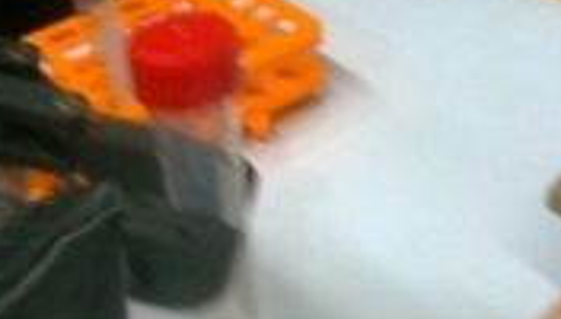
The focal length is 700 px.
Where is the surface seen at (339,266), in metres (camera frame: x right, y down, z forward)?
(0.026, 0.047, 0.301)

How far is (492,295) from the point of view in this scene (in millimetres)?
274

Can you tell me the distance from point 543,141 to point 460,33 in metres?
0.115

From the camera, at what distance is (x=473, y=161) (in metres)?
0.336

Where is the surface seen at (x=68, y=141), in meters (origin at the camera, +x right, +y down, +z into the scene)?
(-0.050, -0.004, 0.172)

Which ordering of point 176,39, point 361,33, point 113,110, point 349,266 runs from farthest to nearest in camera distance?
point 361,33 → point 113,110 → point 349,266 → point 176,39

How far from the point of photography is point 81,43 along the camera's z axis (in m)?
0.404

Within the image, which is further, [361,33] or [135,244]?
[361,33]

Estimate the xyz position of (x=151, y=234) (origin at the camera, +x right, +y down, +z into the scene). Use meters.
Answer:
(-0.025, 0.015, 0.140)

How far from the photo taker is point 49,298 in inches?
2.87

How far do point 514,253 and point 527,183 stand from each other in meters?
0.045

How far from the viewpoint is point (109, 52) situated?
32.7 centimetres

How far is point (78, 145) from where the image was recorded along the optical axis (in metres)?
0.171

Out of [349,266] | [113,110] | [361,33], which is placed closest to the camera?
[349,266]

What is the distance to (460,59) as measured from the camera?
0.406 meters

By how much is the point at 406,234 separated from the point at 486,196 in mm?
43

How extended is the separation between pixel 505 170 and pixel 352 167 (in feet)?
0.248

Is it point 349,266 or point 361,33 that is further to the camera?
point 361,33

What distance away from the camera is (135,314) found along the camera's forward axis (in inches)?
11.93

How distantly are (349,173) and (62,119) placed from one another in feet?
0.644

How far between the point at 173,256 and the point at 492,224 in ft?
0.649

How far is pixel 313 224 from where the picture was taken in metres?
0.323

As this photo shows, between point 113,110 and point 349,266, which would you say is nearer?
point 349,266
